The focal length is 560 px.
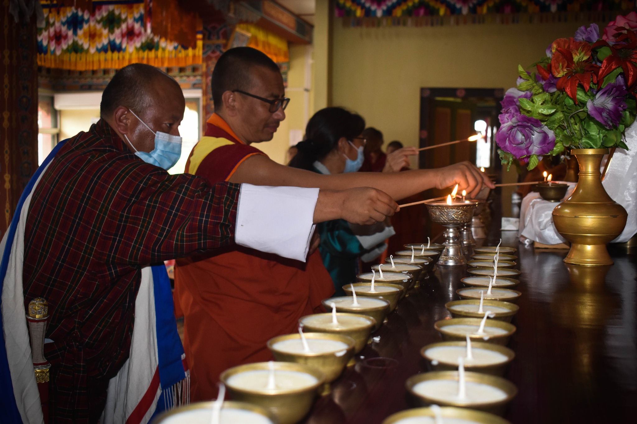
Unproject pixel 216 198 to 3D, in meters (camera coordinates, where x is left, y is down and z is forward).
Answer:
(0.21, -0.03, 1.16)

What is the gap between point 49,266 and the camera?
1.29m

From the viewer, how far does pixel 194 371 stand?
1655 mm

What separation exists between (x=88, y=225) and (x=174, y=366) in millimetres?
647

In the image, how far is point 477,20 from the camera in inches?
234

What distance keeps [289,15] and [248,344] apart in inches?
293

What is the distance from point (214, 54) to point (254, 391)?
21.5ft

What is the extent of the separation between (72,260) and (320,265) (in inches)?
32.9

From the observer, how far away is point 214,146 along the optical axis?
65.0 inches

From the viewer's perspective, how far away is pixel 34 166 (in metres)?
4.16

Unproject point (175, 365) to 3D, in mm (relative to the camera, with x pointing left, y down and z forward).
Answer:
(434, 467, 1706)

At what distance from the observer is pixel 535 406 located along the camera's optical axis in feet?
2.41

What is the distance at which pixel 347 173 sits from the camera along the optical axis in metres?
1.64

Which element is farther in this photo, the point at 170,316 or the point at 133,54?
the point at 133,54

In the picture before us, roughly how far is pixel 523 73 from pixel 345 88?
477cm

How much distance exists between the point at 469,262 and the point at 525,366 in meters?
0.74

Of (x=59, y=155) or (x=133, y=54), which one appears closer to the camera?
(x=59, y=155)

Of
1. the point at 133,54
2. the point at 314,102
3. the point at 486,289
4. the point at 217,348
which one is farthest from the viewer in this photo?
the point at 133,54

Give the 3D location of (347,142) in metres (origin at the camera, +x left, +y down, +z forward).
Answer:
(-0.16, -0.38, 3.06)

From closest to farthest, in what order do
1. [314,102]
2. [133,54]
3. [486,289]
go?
[486,289]
[314,102]
[133,54]

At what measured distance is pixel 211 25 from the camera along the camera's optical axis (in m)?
6.69

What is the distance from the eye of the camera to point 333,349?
80cm

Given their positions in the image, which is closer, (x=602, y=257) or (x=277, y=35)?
(x=602, y=257)
